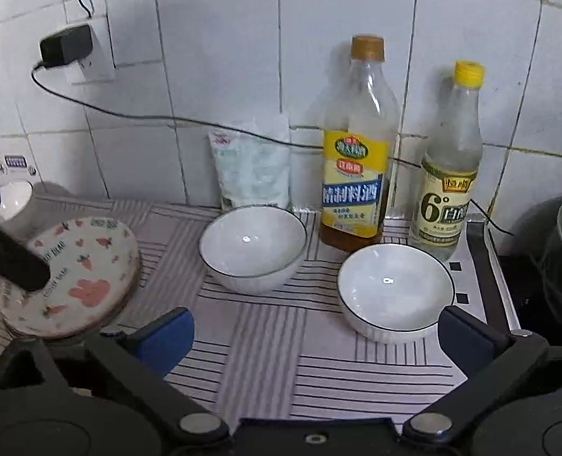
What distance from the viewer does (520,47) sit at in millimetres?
367

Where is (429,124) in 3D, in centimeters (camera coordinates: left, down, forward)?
(-18.7, -13.2, 44.6)

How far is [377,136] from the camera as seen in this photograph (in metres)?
0.399

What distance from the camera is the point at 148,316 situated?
410 mm

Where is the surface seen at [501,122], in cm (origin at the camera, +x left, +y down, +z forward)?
(-28.9, -13.9, 42.6)

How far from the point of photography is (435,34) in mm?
382

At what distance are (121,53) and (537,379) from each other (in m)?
0.548

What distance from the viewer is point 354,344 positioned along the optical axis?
369 mm

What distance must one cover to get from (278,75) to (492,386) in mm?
449

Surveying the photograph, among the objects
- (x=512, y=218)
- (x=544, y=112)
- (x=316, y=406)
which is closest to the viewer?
(x=316, y=406)

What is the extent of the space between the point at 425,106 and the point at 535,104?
0.158 m

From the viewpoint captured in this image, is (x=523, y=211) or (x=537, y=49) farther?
(x=523, y=211)

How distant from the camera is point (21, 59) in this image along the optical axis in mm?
467

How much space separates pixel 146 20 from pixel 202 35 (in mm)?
82

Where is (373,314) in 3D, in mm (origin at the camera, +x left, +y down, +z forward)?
(-97, 92, 387)

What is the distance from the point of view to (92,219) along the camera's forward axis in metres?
0.501

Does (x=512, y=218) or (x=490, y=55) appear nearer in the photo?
(x=490, y=55)

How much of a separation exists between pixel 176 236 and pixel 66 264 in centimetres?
16.4

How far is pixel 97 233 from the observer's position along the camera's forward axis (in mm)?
491

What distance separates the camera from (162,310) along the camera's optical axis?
1.368 feet

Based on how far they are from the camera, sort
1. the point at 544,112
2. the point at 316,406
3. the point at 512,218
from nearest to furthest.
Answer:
1. the point at 316,406
2. the point at 544,112
3. the point at 512,218

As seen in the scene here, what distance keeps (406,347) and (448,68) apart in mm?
329
